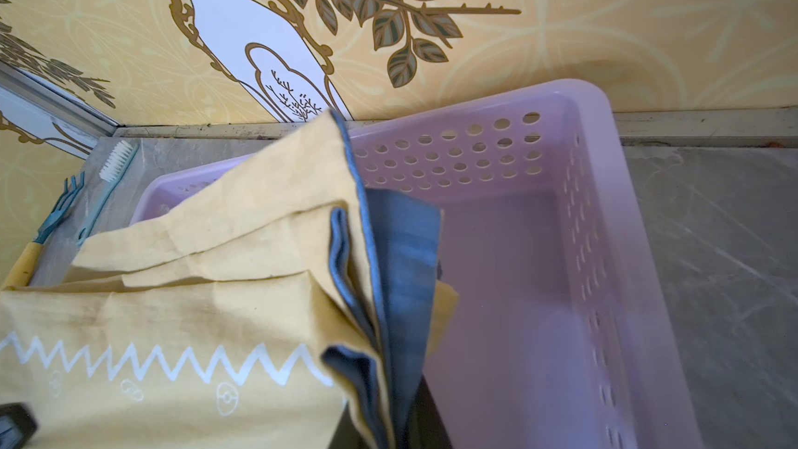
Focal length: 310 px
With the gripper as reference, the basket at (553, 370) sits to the right.
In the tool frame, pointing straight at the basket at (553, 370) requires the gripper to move down.
